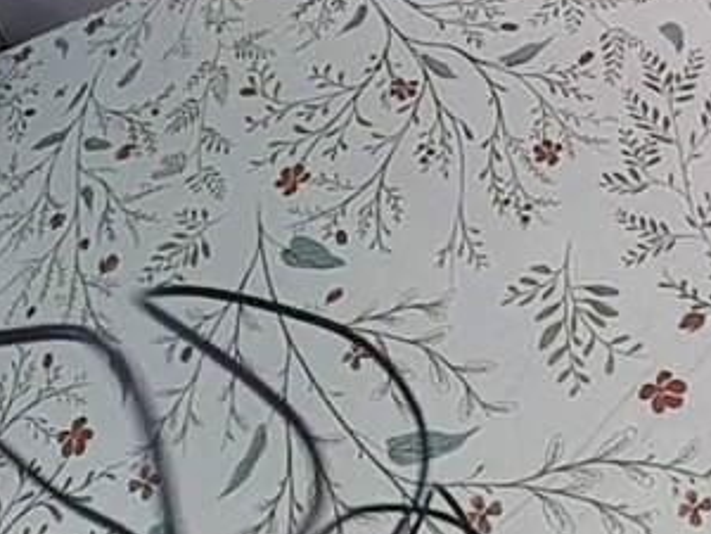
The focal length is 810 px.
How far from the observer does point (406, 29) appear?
1.452 ft

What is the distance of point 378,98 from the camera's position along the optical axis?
0.417m

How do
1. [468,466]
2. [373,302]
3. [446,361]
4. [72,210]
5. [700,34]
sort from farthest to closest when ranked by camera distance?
[72,210]
[700,34]
[373,302]
[446,361]
[468,466]

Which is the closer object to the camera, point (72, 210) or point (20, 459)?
point (20, 459)

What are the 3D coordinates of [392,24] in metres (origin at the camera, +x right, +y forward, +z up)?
(0.023, 0.447, 0.136)

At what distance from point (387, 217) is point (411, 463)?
0.120 m

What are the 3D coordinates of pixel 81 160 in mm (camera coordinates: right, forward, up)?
(-163, 459, 63)

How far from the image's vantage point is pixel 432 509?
0.942 ft

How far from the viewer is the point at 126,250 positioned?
1.331 ft

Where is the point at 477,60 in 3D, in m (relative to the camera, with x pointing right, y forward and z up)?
(0.066, 0.411, 0.106)

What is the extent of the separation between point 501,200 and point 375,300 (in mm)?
72

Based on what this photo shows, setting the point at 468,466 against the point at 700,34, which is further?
the point at 700,34

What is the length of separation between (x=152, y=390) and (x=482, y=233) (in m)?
0.160

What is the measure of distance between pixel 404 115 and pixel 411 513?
20.2cm

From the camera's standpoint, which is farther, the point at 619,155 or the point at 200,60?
the point at 200,60

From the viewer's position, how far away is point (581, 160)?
356 mm

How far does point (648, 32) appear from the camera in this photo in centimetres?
38.7

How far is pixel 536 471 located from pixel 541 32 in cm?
23.4

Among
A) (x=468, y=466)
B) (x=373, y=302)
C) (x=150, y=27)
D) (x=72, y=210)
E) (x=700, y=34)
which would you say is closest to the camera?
(x=468, y=466)

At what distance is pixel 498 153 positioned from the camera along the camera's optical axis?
37.3cm

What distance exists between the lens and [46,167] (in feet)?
1.532

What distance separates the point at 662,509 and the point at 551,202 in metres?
0.142

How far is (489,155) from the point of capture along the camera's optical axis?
1.224 feet
